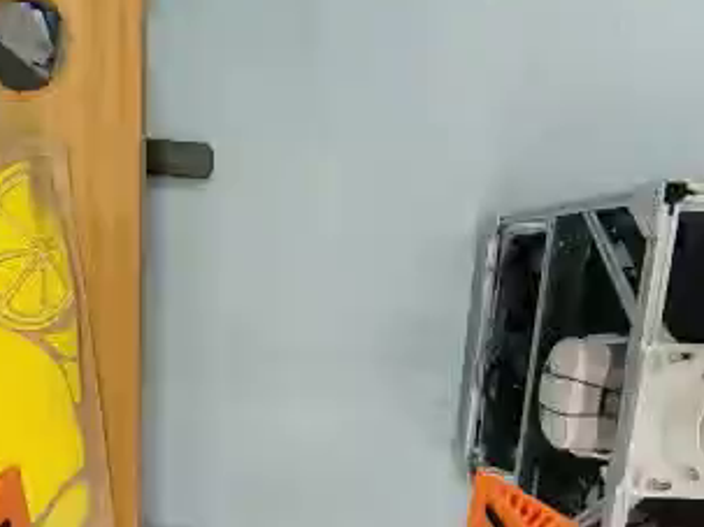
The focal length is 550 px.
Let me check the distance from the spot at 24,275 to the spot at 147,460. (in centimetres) 88.6 cm
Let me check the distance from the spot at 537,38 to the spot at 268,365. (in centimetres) 83.1 cm
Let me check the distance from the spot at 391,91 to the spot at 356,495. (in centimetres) 84.8 cm
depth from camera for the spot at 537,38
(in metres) 1.255 m
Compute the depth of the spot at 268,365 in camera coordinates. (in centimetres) 116.8 cm
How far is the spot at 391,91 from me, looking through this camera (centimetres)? 120.9 cm
